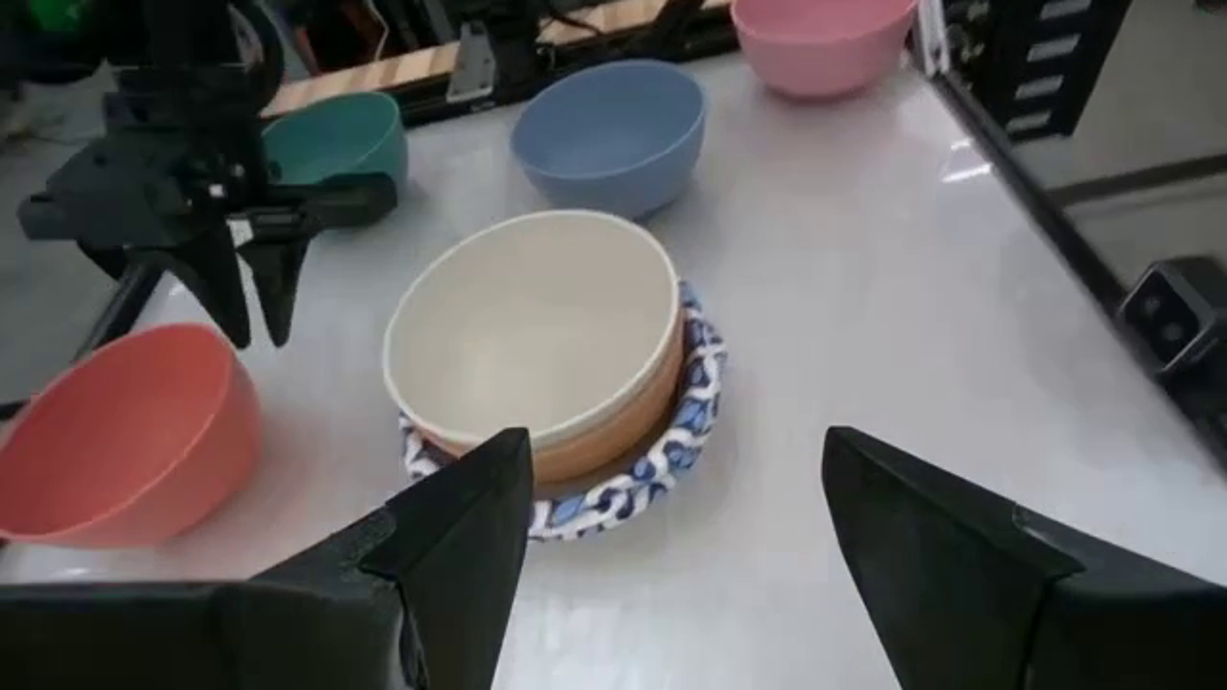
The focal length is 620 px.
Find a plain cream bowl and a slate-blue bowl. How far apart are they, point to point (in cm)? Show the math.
Plain cream bowl: at (533, 334), depth ≈ 38.7 cm
Slate-blue bowl: at (606, 137), depth ≈ 54.1 cm
Gap across the image ≈ 18.2 cm
Depth gap = 54.1 − 38.7 = 15.4 cm
Total distance = √(gap across the image² + depth gap²) = √(18.2² + 15.4²) = 23.8 cm
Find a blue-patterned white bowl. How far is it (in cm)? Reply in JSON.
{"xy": [572, 516], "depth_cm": 29.1}
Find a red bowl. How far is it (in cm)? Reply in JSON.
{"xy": [129, 451], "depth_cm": 42.9}
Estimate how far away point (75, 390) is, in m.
0.412
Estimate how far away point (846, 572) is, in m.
0.305
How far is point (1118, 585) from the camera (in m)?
0.055
